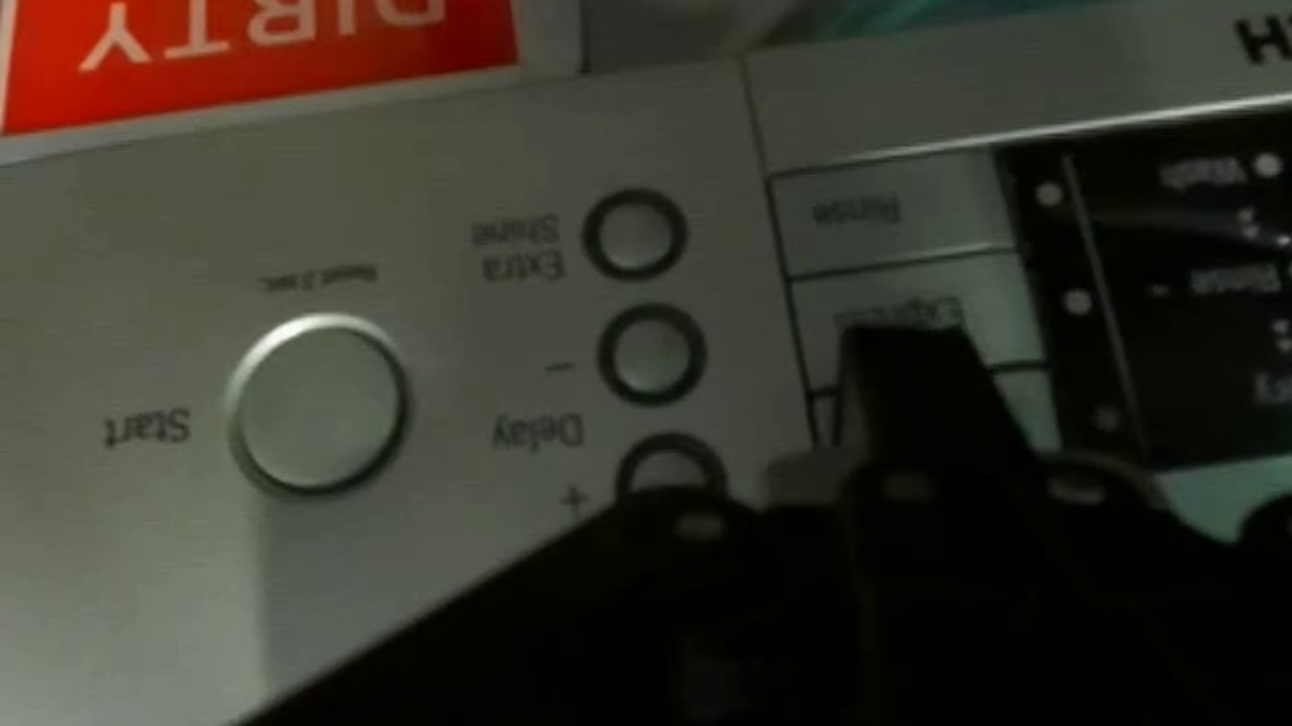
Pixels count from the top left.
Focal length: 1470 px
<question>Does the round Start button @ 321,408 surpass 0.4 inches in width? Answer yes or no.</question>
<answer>Yes</answer>
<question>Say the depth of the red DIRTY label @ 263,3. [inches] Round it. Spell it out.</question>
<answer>Nine inches</answer>
